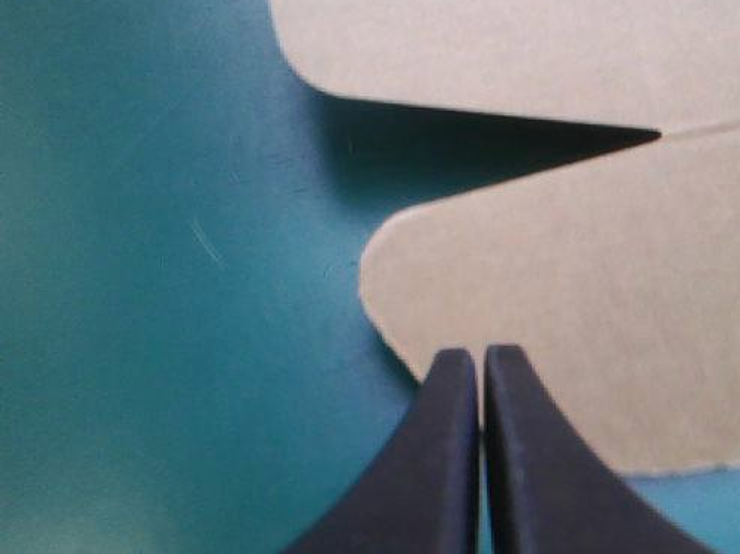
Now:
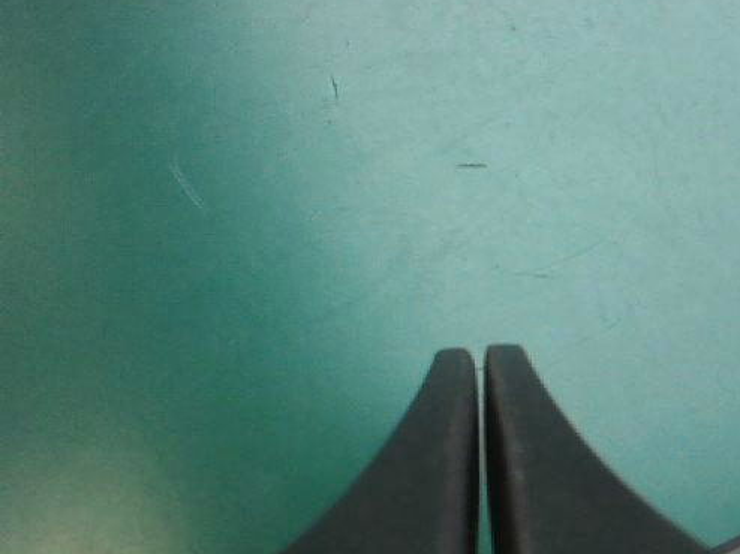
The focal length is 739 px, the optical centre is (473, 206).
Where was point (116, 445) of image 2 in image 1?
[125, 498]
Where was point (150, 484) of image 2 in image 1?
[158, 539]
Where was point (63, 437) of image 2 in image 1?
[73, 490]
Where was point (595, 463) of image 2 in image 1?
on the gripper
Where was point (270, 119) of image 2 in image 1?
[287, 174]
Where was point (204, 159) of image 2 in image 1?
[222, 213]
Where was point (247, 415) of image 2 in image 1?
[257, 469]
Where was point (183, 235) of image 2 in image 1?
[199, 288]
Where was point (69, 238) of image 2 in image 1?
[87, 290]
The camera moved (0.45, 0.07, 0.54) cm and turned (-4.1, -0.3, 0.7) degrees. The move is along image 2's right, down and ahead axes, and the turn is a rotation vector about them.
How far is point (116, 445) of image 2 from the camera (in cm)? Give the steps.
Match in image 1: (125, 498)
Lens distortion: small
With the camera's turn undone = (125, 498) rotated by (4.1, 0.3, -0.7) degrees = (142, 442)
Parallax in x = 142 - 116 = 26 px
Pixels from centre = 142 - 473 = -331 px
Depth = (focal length * move right - pixels from centre * move ahead) / parallax = (739 * 0.45 - (-331) * 0.54) / 26 = (332.55 - (-178.74)) / 26 = 511.29 / 26 = 19.7 cm
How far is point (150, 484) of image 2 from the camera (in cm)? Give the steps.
Match in image 1: (158, 539)
Lens distortion: small
With the camera's turn undone = (158, 539) rotated by (4.1, 0.3, -0.7) degrees = (175, 480)
Parallax in x = 175 - 150 = 25 px
Pixels from centre = 175 - 473 = -298 px
Depth = (focal length * move right - pixels from centre * move ahead) / parallax = (739 * 0.45 - (-298) * 0.54) / 25 = (332.55 - (-160.92)) / 25 = 493.47 / 25 = 19.7 cm
